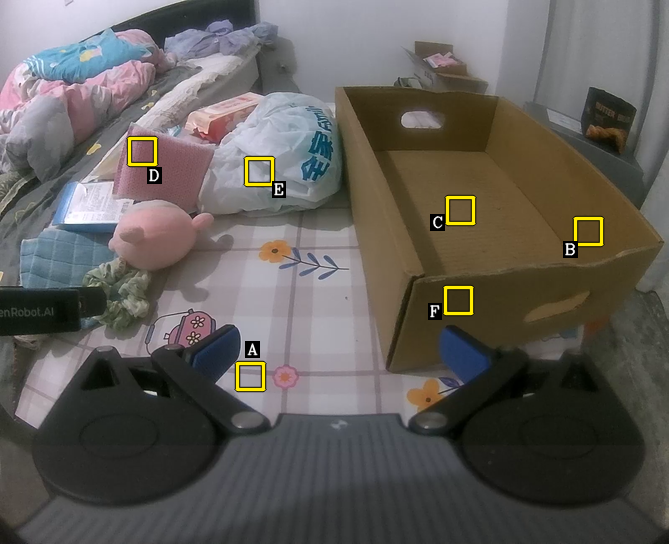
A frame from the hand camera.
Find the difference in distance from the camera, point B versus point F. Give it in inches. Approximately 4.8 inches.
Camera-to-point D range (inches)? It's about 11.3 inches away.
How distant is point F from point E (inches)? It's about 10.4 inches.
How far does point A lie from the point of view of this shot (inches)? About 9.6 inches from the camera.
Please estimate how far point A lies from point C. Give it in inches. About 13.0 inches.
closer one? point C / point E Point E, by the look of it.
